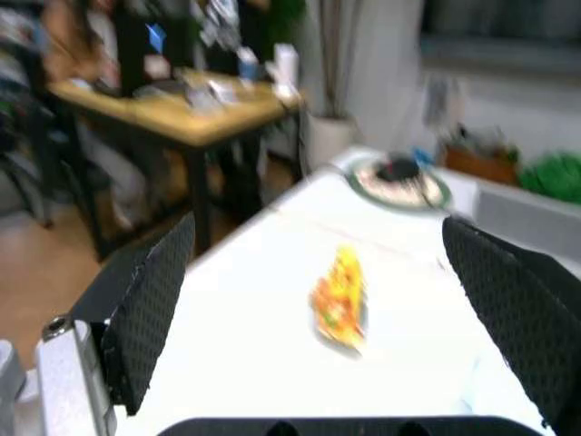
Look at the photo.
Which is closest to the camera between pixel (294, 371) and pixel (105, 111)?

pixel (294, 371)

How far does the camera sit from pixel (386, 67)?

roughly 2.202 m

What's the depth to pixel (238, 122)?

roughly 1.082 m

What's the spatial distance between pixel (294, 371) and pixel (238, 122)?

roughly 0.915 m

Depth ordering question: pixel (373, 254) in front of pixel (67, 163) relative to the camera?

yes

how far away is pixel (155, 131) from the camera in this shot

roughly 1.036 m

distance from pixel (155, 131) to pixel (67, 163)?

roughly 0.825 m

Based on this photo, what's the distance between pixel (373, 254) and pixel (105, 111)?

roughly 1.193 m

